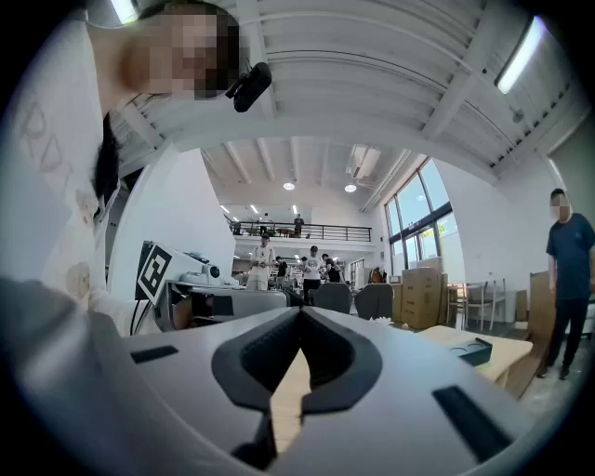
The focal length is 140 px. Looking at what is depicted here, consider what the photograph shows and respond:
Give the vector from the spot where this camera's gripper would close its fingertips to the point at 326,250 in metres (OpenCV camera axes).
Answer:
(1.326, 0.615, 6.600)

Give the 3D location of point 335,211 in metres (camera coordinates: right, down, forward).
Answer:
(1.787, -1.279, 6.866)

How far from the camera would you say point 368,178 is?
551.4 cm

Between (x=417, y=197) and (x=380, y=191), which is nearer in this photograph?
(x=417, y=197)

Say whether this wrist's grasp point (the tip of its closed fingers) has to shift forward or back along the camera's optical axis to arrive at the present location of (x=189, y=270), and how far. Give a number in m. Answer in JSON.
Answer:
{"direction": "forward", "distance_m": 0.037}

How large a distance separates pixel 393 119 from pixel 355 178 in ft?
14.143

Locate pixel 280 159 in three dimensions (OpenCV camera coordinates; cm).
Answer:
(-80.1, -320.6, 533.0)

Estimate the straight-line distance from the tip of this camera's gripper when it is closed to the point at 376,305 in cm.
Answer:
156.4

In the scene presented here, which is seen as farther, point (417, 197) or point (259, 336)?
point (417, 197)

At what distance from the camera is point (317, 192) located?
21.928 feet

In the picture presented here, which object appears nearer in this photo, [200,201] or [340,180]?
[200,201]

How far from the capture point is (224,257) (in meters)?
4.024

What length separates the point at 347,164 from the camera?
16.907ft

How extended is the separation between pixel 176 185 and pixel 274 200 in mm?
4700

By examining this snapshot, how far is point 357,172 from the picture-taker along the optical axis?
16.088 feet

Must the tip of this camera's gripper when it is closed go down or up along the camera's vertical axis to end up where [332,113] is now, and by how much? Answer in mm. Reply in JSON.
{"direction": "up", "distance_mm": 1462}

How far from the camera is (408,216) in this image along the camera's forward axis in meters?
4.409

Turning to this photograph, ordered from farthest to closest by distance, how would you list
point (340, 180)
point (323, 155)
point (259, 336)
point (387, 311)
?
point (340, 180) > point (323, 155) > point (387, 311) > point (259, 336)

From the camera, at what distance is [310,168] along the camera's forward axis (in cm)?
563.1

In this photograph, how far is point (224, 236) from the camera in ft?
13.452

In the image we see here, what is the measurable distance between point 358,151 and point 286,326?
5603mm

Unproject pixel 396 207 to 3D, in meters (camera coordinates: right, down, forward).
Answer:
(4.027, -1.211, 5.090)

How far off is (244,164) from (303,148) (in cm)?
266.3

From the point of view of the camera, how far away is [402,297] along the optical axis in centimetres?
238.7

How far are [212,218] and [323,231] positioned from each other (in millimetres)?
4804

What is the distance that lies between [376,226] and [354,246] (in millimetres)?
1455

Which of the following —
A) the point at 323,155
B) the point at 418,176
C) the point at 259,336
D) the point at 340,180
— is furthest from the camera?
the point at 340,180
